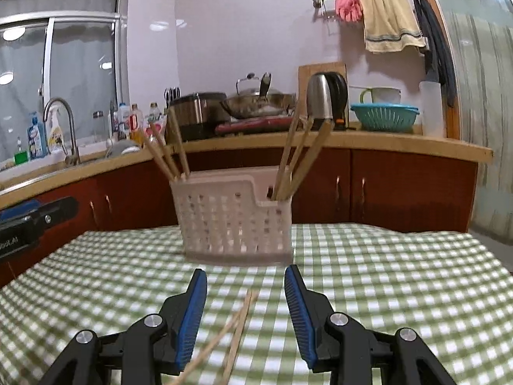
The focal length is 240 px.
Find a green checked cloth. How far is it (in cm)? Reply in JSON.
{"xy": [438, 284], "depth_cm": 25.3}
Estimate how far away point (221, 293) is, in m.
0.320
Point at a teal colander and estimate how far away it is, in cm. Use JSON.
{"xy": [386, 117], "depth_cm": 70.6}
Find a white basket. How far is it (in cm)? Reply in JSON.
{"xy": [228, 221], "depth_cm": 35.5}
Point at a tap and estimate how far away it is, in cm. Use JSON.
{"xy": [73, 159], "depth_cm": 94.9}
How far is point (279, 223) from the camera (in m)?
0.346
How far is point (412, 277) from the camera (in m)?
0.283
